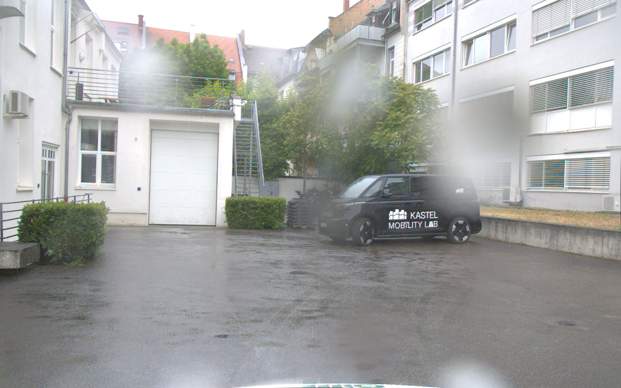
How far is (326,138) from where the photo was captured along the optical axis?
25.2m

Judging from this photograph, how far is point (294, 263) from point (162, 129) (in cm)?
1143

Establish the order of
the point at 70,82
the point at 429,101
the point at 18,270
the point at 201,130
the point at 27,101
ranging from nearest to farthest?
the point at 18,270, the point at 27,101, the point at 70,82, the point at 201,130, the point at 429,101

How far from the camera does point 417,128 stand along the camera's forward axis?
24777mm

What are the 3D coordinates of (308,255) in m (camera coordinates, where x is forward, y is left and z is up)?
(10.71, 0.15, -1.26)

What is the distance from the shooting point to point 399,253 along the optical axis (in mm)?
11804

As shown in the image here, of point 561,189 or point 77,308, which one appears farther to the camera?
point 561,189

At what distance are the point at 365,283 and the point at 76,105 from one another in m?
14.1

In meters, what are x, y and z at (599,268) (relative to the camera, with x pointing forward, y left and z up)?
(10.41, -5.66, -1.48)

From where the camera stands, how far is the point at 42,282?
8454 millimetres

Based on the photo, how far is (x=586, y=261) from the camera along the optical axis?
11396mm

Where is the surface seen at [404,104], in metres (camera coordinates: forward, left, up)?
(26.37, -4.49, 4.14)

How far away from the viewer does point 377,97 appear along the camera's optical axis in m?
30.3

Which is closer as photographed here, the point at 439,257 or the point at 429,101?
the point at 439,257

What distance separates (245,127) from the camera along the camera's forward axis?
26.7m

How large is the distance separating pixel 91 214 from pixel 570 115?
18340 millimetres

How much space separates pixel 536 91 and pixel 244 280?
62.7 feet

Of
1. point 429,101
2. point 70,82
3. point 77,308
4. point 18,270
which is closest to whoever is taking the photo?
point 18,270

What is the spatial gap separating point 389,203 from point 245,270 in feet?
20.6

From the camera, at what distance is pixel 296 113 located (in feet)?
86.8

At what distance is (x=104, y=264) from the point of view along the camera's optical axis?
8604 mm

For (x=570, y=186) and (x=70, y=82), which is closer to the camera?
(x=70, y=82)

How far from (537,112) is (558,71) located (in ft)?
6.29
